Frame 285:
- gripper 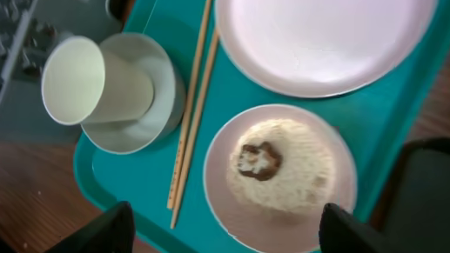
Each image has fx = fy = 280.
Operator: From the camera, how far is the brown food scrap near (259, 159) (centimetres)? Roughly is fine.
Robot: 24 cm
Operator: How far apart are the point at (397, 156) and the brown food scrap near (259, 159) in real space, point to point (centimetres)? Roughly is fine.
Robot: 11 cm
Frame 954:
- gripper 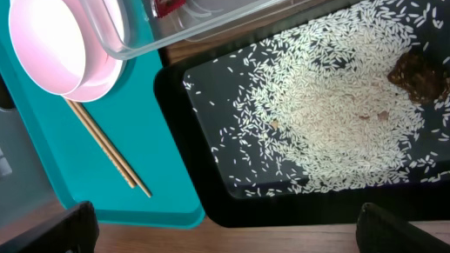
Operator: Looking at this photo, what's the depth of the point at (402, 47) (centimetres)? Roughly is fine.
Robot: 22 cm
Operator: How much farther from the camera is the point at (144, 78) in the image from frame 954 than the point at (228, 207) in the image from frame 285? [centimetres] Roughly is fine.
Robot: 9 cm
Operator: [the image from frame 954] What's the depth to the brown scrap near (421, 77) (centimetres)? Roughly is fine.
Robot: 20 cm
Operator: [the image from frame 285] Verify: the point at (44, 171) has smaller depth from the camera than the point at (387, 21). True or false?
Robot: False
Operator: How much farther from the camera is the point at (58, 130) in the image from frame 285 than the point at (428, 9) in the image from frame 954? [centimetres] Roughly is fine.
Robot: 12 cm
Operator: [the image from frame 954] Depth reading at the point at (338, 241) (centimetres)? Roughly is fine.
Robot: 31 cm
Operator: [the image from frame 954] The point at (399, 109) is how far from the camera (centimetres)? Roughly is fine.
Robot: 24 cm
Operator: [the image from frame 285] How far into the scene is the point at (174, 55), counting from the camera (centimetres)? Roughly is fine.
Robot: 31 cm
